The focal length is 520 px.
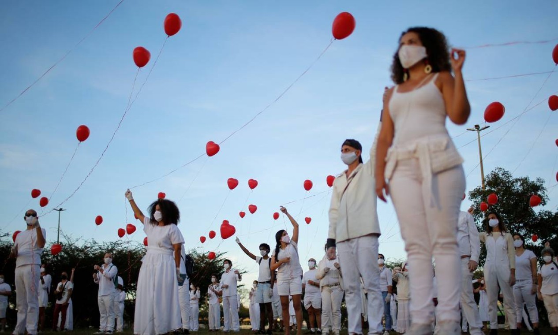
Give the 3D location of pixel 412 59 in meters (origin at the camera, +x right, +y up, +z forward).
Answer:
(0.99, 0.80, 3.86)

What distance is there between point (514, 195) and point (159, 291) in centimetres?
3159

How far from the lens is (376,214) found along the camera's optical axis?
627 centimetres

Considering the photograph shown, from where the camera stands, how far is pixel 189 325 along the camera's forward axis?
15.4 m

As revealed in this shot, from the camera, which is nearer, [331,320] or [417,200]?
[417,200]

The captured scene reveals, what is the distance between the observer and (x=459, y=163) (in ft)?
11.4

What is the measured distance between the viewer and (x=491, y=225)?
10312 millimetres

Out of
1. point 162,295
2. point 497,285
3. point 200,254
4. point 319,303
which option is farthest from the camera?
point 200,254

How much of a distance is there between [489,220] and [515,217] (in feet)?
84.8

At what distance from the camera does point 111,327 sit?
1627cm

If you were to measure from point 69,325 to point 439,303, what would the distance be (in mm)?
21049

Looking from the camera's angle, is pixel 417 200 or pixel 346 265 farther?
pixel 346 265

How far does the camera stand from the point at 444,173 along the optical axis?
11.3ft

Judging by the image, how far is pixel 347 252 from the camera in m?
6.23

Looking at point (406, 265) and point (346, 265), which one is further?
point (406, 265)

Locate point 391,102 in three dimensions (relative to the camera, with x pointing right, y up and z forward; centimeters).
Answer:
(83, 48, 381)

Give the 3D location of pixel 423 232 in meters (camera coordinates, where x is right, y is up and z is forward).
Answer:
(0.97, -0.44, 3.49)

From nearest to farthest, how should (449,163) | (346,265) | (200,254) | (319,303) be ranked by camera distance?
(449,163) < (346,265) < (319,303) < (200,254)

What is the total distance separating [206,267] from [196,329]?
16.6 meters

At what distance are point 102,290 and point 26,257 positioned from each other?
22.8ft

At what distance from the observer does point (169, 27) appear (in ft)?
35.8

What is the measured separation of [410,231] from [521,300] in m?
9.49

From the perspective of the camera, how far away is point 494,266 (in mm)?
10055
